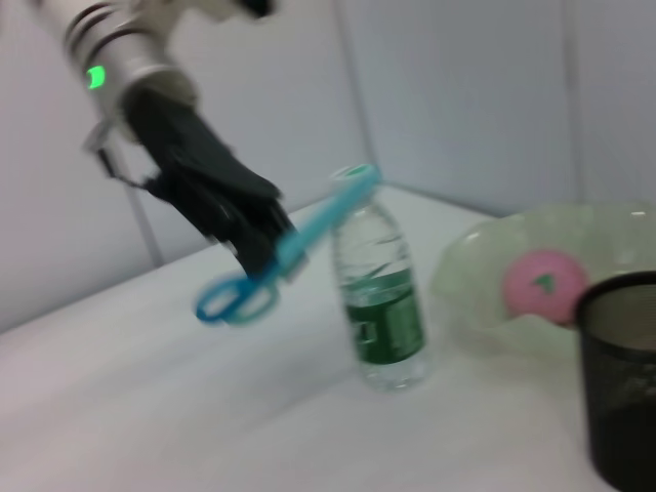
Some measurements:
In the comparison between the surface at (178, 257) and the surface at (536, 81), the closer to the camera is the surface at (536, 81).
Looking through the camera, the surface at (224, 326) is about 26.7 inches away.
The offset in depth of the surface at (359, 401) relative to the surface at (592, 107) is -3.1 inches.
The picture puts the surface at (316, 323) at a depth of 24.8 inches.
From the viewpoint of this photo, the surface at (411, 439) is 17.4 inches away.
